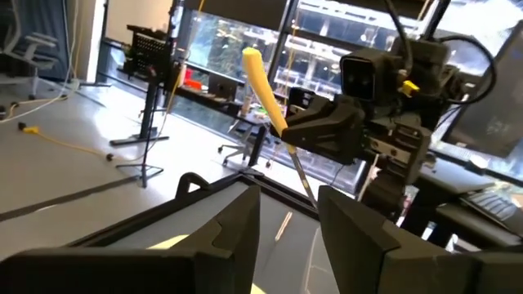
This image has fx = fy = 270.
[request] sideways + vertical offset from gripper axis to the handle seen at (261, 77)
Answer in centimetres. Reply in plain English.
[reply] The alignment correction needed for the handle seen at (261, 77) in the tool frame is 1.3 centimetres to the left and 3.7 centimetres up.
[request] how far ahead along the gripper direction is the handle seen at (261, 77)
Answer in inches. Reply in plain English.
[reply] For the fingertips to be even with the handle seen at (261, 77), the arm must advance 4.8 inches.
